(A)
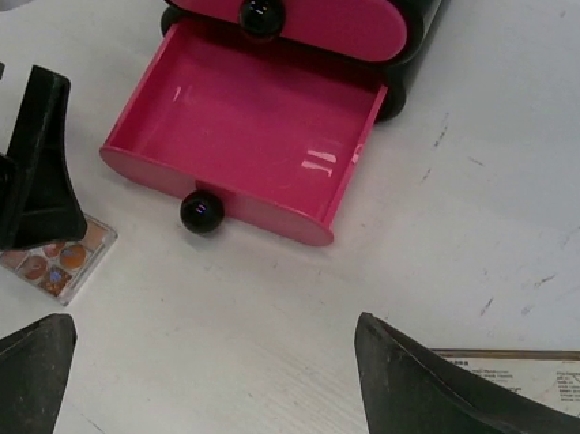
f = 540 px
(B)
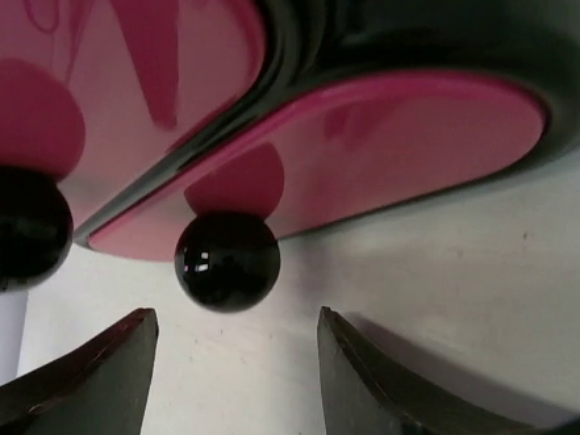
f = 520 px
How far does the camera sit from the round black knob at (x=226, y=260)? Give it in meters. 0.138 meters
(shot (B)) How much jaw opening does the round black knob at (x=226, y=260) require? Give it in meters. 0.030 meters
